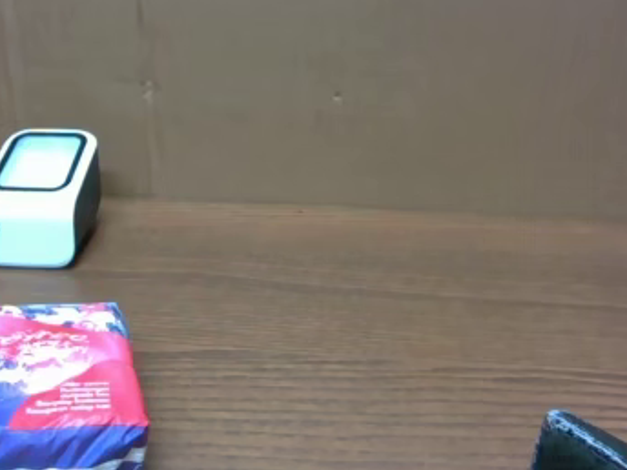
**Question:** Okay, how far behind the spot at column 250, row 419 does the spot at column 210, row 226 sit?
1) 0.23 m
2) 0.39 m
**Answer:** 1) 0.23 m

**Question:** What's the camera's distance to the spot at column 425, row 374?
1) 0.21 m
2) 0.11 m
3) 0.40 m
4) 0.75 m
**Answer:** 3) 0.40 m

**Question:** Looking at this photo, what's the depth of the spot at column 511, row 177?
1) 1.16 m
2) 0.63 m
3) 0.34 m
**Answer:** 2) 0.63 m

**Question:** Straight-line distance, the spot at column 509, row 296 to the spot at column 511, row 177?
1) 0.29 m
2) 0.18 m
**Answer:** 2) 0.18 m

